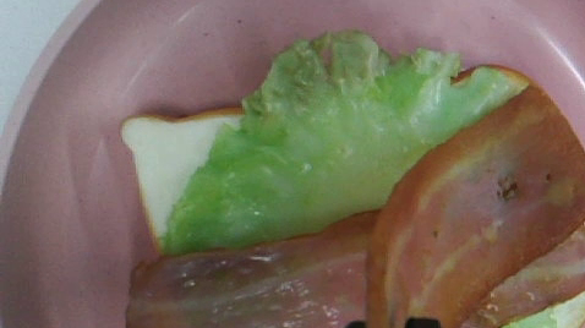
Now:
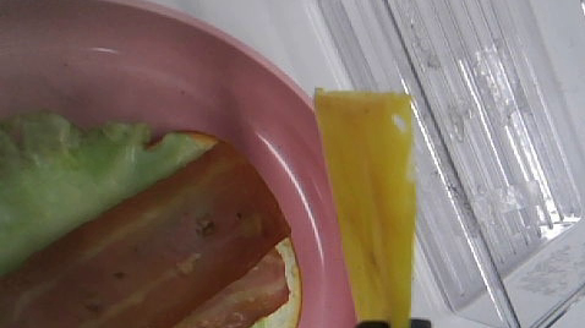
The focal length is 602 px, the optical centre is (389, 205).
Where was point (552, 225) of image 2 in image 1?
out of view
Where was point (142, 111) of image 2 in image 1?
[449, 39]
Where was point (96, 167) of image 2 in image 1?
[400, 101]
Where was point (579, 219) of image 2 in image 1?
out of view
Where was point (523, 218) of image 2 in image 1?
out of view
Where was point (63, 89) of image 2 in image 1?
[371, 7]
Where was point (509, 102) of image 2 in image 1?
out of view
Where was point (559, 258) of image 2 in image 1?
out of view
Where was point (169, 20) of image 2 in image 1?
out of view
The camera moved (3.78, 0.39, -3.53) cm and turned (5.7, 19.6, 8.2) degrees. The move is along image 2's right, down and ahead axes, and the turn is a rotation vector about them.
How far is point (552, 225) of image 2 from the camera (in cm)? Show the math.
In image 1: out of view, so can't triangulate
Depth by eye ≈ 35.8 cm
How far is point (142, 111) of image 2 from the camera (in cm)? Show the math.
In image 1: (449, 39)
Lens distortion: small
With the camera's turn undone = (449, 39) rotated by (-5.7, -19.6, -8.2) degrees = (221, 106)
Disparity in x = 221 - 142 = 79 px
Pixels from centre = 221 - 389 = -168 px
Depth = (focal length × move right - pixels from centre × move ahead) / disparity = (602 × 3.78 - (-168) × (-3.53)) / 79 = (2275.56 - 593.04) / 79 = 1682.52 / 79 = 21.3 cm
